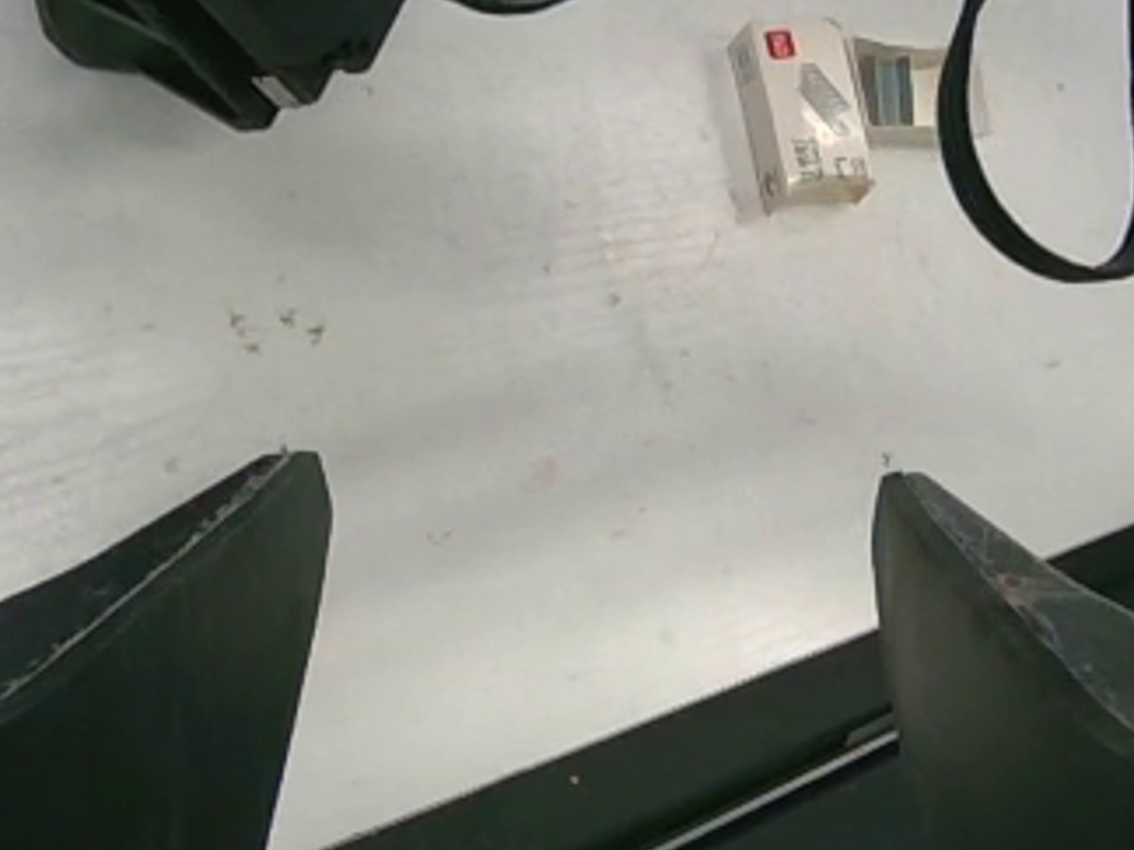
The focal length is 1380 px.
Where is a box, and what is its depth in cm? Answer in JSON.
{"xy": [796, 113], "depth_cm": 39.2}
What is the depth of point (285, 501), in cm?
13.4
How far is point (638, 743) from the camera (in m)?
0.34
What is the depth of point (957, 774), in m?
0.11
